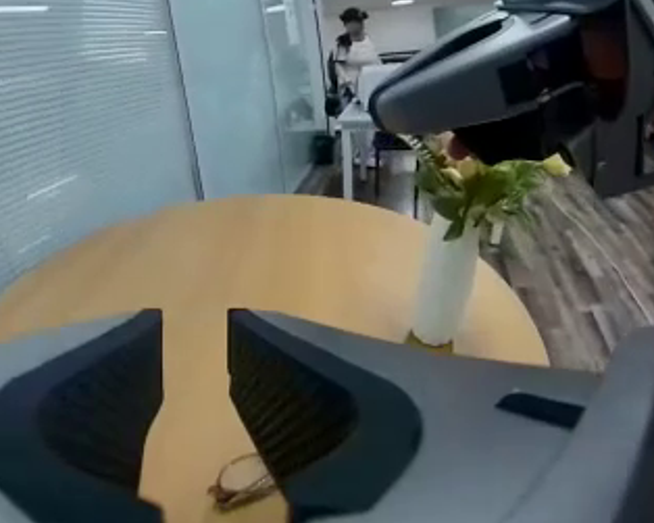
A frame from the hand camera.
Input: How far does the vase at (444, 274) lie from the point of view of this shot?
Output: 40 centimeters
Input: Going by depth from the camera, is the point at (478, 201) the nearer one relative to the point at (92, 173)?
Output: yes
Input: The point at (138, 203) is how far from the camera?
Output: 97 centimeters
Input: Estimate the extra distance from the camera to the point at (109, 146) compared with the point at (215, 309).
Output: 26 centimeters
